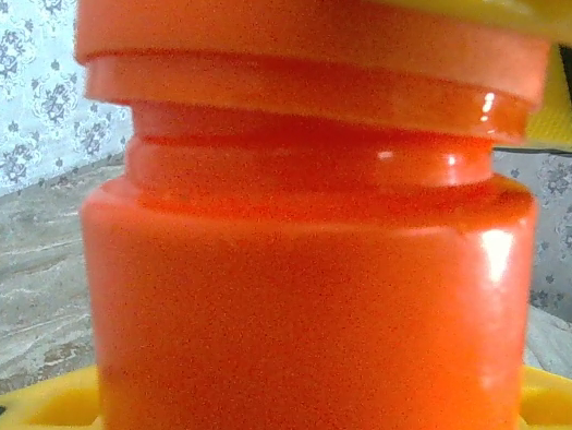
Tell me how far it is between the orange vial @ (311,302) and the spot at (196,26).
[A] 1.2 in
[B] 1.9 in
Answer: [A] 1.2 in
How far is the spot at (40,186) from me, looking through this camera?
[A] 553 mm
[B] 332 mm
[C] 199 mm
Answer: [A] 553 mm
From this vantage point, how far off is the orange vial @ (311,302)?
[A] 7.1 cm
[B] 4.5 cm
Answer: [B] 4.5 cm
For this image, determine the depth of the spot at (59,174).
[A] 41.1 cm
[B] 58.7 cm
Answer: [B] 58.7 cm
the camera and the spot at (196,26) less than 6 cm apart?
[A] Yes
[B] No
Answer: [A] Yes
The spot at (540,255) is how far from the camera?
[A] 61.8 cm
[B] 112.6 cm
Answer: [A] 61.8 cm
